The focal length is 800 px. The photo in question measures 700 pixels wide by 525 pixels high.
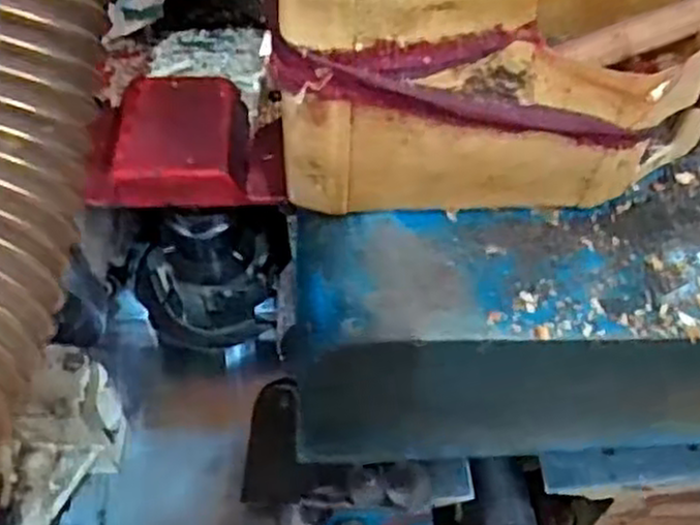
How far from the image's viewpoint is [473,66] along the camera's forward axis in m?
0.352

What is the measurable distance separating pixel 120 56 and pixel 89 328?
19.8 cm

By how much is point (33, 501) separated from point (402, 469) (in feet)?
0.749

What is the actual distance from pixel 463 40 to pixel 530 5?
3.2 cm

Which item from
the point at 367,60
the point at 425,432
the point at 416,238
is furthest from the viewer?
the point at 425,432

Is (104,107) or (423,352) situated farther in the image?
(104,107)

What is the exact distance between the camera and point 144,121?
522 mm

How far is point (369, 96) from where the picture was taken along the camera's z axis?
34.9 centimetres

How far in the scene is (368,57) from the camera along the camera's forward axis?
1.103ft

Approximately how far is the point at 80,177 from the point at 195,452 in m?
0.261

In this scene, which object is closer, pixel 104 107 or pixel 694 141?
pixel 694 141

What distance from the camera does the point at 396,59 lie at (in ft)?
1.108

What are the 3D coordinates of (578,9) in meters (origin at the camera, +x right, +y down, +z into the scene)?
(0.122, -0.135, 0.422)

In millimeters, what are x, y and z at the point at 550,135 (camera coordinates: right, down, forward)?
(96, -61, 379)

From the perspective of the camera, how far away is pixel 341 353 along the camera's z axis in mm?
402

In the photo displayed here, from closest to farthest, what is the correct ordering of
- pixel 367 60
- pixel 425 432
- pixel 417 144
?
1. pixel 367 60
2. pixel 417 144
3. pixel 425 432

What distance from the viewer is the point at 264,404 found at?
22.15 inches

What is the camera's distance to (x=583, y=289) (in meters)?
0.412

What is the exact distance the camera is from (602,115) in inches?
14.48

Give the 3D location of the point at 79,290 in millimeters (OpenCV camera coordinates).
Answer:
(-176, 18, 527)

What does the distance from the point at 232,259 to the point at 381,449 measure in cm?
20.1

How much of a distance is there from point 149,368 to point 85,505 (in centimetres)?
19.3

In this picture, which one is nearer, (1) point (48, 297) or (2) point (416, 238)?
(1) point (48, 297)
